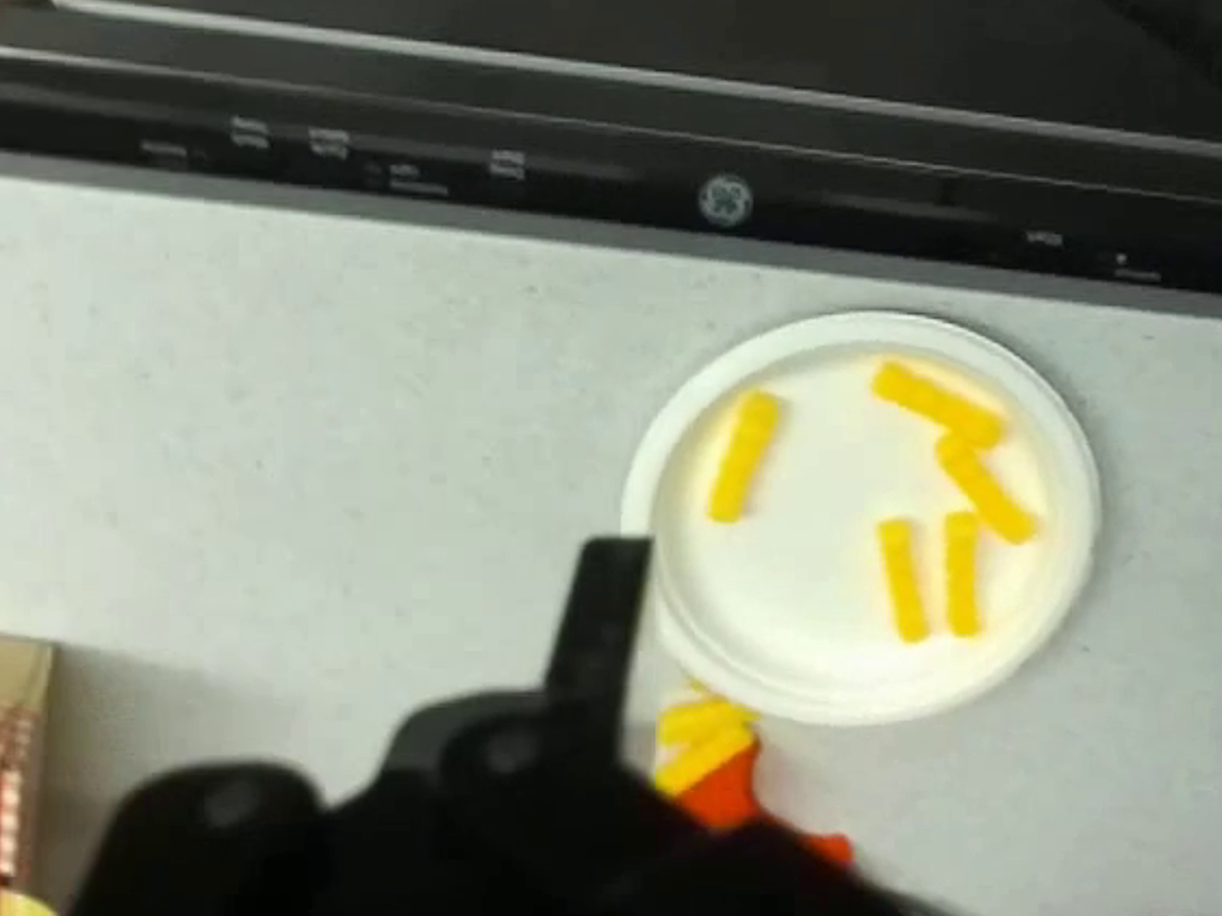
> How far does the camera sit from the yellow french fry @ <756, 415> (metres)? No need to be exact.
Roughly 0.59m
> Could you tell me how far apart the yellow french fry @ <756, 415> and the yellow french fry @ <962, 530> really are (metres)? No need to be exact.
Roughly 0.09m
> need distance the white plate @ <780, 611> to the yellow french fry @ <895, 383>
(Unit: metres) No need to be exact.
Roughly 0.11m
